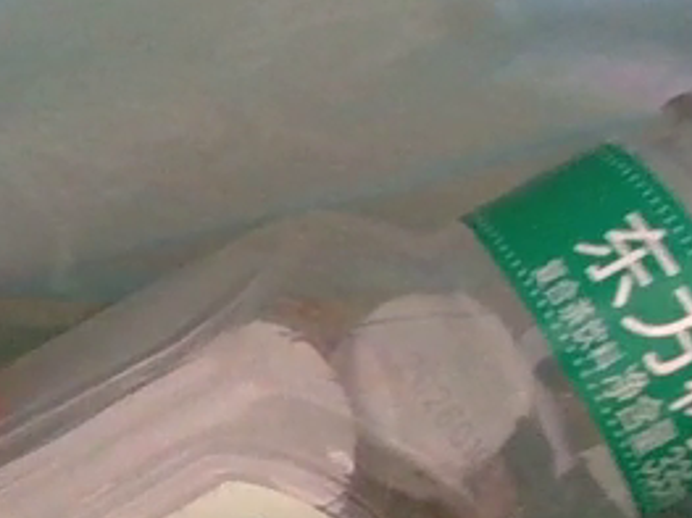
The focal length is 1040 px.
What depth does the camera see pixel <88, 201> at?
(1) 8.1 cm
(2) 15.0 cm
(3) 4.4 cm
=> (2) 15.0 cm
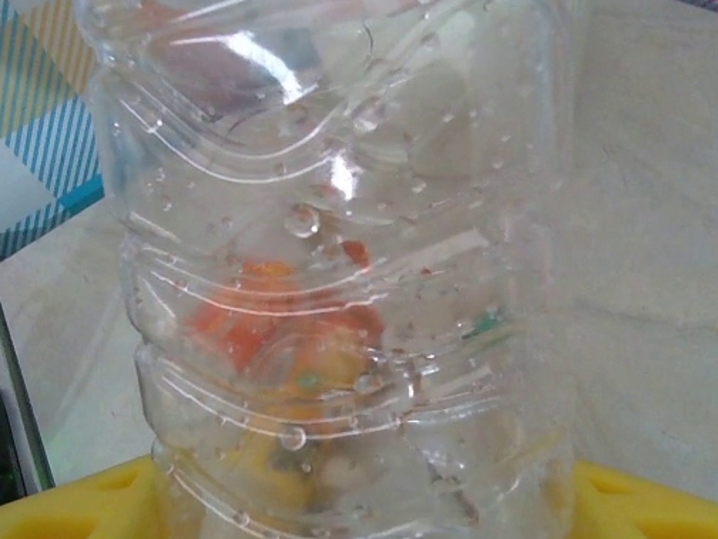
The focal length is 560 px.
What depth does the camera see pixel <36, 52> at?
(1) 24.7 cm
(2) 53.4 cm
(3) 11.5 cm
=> (2) 53.4 cm
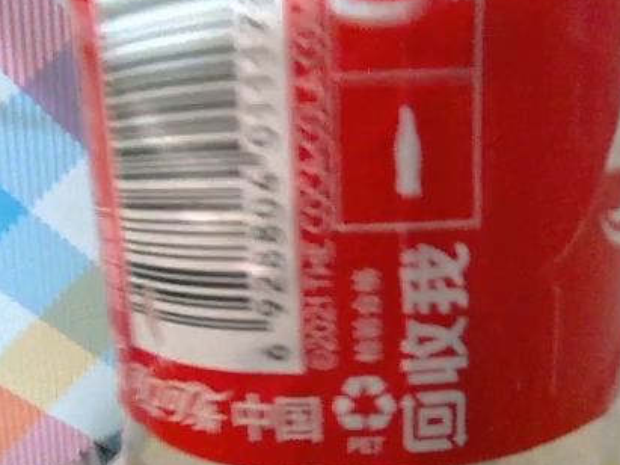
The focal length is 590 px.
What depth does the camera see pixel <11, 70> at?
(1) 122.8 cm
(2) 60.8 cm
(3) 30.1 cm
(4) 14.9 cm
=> (2) 60.8 cm
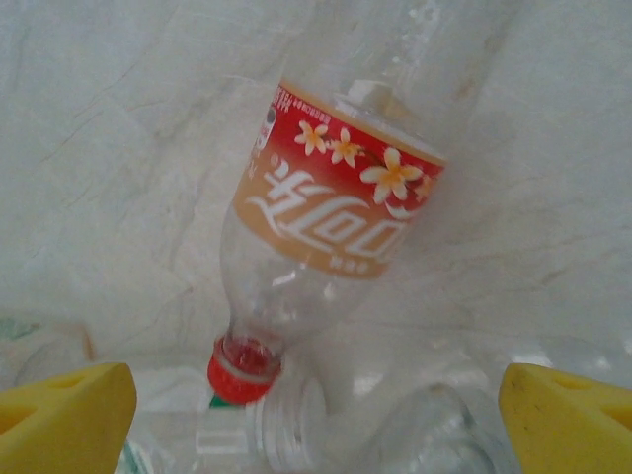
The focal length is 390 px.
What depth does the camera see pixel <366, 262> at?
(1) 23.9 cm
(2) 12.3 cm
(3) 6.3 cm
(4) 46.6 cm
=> (2) 12.3 cm
